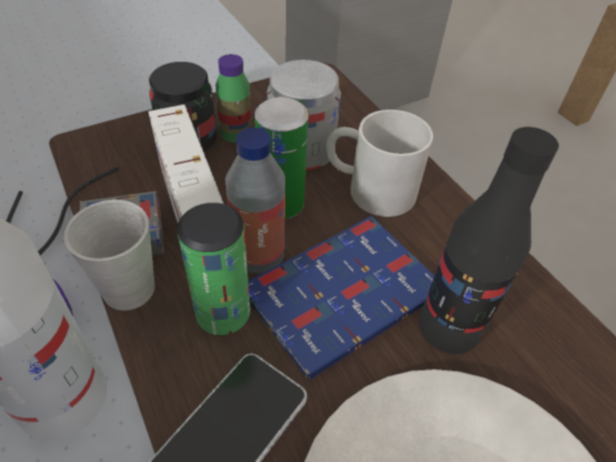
[request] camera to the can at (216, 266) longer than camera to the cup at (110, 239)? Yes or no?
[reply] No
[request] Let me know the depth of the bottle at (487, 246).
[reply] About 394 mm
[request] What's the z-distance of the spot at pixel (346, 109) from the camera?
[reply] About 753 mm
[request] I want to know how far the spot at pixel (381, 117) is from the camera.
[reply] About 603 mm
[request] How much is the distance from the can at (216, 266) to the cup at (110, 239)?
[reply] About 154 mm
